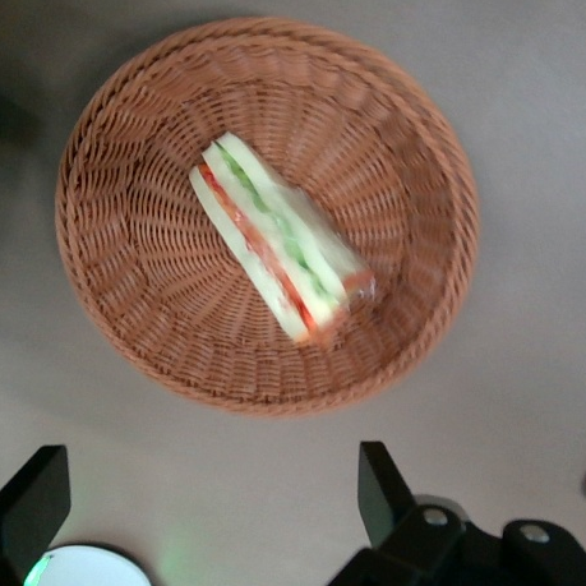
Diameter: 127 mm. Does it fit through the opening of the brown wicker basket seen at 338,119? Yes
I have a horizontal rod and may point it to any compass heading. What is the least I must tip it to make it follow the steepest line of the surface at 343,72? 62°
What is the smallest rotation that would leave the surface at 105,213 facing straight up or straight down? 63°
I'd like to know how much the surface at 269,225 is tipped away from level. 47°
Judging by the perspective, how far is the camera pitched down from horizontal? 62°
